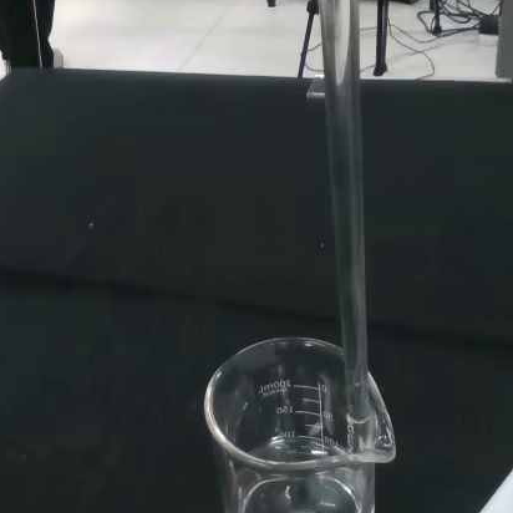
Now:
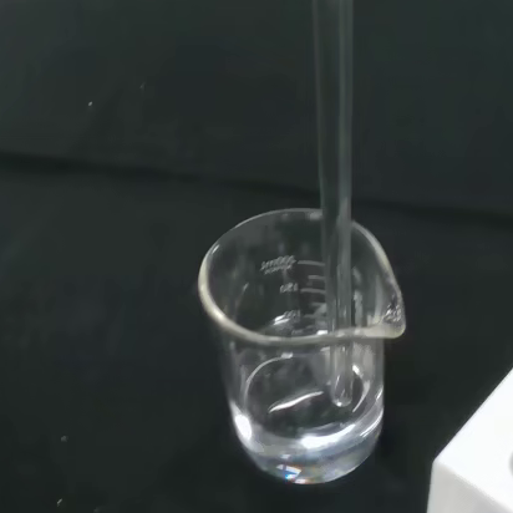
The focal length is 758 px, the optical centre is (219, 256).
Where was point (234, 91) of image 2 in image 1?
[226, 217]
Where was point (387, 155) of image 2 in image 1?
[370, 280]
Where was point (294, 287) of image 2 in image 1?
[289, 409]
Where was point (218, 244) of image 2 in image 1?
[221, 370]
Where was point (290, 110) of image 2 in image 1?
[279, 236]
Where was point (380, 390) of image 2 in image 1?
[372, 511]
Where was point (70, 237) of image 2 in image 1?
[69, 353]
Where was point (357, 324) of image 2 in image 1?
[349, 446]
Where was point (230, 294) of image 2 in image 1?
[231, 415]
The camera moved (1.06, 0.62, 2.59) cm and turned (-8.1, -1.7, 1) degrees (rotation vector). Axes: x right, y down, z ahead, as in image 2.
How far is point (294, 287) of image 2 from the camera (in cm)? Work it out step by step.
Match in image 1: (289, 409)
Lens distortion: small
With the camera's turn undone = (289, 409) rotated by (8.1, 1.7, -1) degrees = (312, 299)
Disparity in x = 312 - 294 = 18 px
Pixels from centre = 312 - 219 = 93 px
Depth = (focal length × move right - pixels from centre × move ahead) / disparity = (758 × 1.06 - 93 × 2.59) / 18 = (803.48 - 240.87) / 18 = 562.61 / 18 = 31.3 cm
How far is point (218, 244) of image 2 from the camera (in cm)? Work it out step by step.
Match in image 1: (221, 370)
Lens distortion: small
With the camera's turn undone = (221, 370) rotated by (8.1, 1.7, -1) degrees = (244, 262)
Disparity in x = 244 - 218 = 26 px
Pixels from centre = 244 - 219 = 25 px
Depth = (focal length × move right - pixels from centre × move ahead) / disparity = (758 × 1.06 - 25 × 2.59) / 26 = (803.48 - 64.75) / 26 = 738.73 / 26 = 28.4 cm
